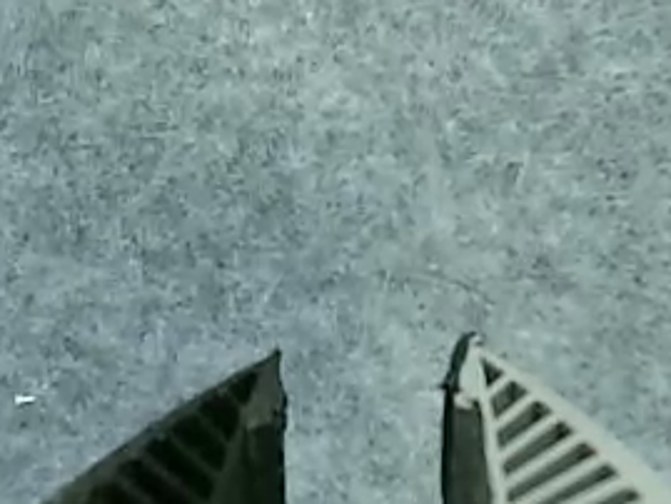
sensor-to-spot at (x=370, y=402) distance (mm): 169
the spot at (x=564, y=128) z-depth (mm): 172
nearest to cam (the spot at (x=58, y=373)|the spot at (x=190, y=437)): spot at (x=190, y=437)
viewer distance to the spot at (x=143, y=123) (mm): 185
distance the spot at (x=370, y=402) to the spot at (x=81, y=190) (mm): 59
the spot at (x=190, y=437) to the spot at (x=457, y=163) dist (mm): 72
